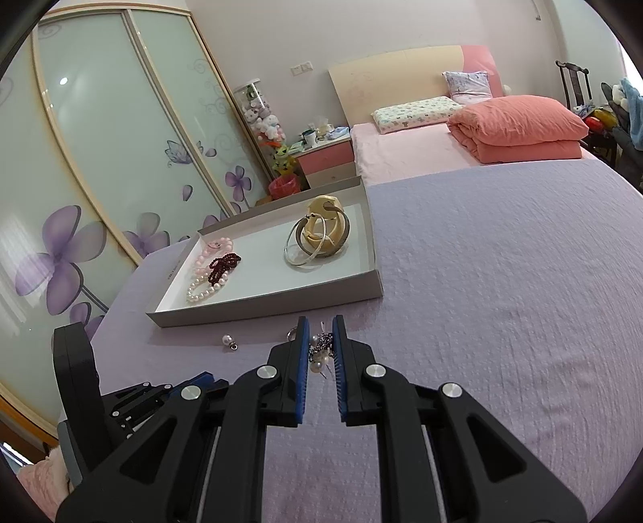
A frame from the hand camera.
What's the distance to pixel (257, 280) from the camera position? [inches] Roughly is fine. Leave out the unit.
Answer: 12
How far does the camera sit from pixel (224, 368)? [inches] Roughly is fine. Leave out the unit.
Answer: 9
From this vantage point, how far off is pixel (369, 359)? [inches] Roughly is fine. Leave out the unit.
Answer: 3
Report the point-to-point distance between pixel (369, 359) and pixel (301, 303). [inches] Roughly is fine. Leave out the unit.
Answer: 6
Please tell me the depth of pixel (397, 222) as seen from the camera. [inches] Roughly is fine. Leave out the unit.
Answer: 12
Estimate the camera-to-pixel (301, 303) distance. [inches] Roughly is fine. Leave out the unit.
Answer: 9
